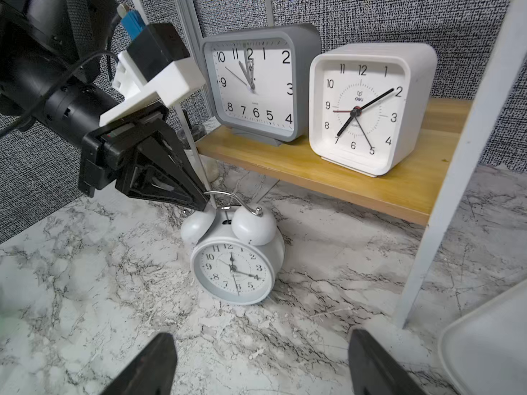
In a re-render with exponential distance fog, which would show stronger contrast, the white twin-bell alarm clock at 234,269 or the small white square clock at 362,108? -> the small white square clock
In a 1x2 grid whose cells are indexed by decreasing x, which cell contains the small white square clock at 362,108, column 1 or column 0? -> column 0
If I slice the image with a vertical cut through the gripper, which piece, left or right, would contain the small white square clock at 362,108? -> right
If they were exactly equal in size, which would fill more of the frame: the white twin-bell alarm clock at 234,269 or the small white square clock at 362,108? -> the small white square clock
